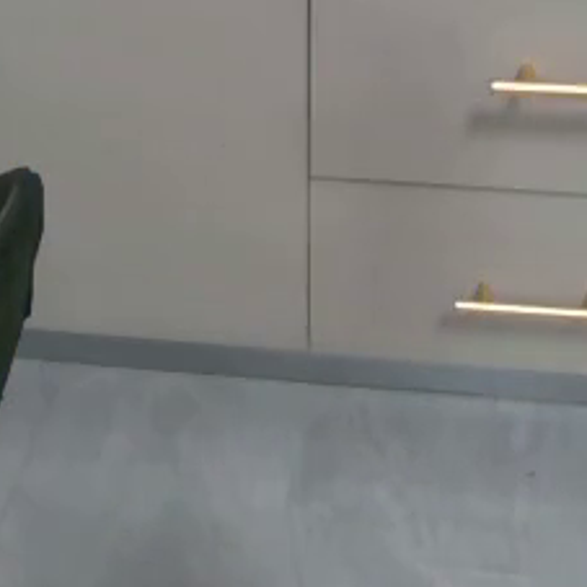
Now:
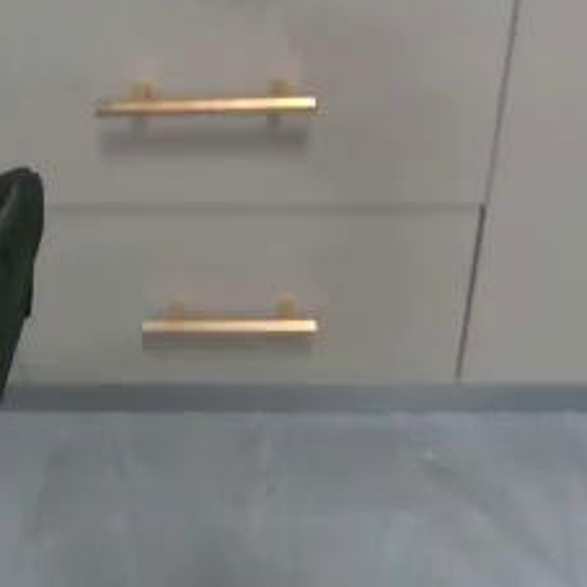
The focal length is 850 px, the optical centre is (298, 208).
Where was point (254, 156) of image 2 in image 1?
out of view
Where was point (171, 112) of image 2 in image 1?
[548, 95]
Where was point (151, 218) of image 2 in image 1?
[480, 199]
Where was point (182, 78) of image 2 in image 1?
[562, 63]
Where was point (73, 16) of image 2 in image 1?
out of view
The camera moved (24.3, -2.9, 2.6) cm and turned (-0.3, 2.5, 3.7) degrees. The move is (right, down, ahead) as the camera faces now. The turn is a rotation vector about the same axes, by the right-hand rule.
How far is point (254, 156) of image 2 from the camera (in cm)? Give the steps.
Same point in image 1: out of view, so can't triangulate
Estimated depth ≈ 65.2 cm
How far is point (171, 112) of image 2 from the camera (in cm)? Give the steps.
Same point in image 1: (548, 95)
Lens distortion: small
Corrected for the turn = (548, 95) rotated by (0.3, -2.5, -3.7) degrees = (501, 77)
Disparity in x = 501 - 171 = 330 px
Pixels from centre = 501 - 298 = 203 px
Depth = (focal length × move right - pixels from centre × move ahead) / disparity = (850 × 24.3 - 203 × 2.6) / 330 = (20655 - 527.8) / 330 = 20127.2 / 330 = 61.0 cm
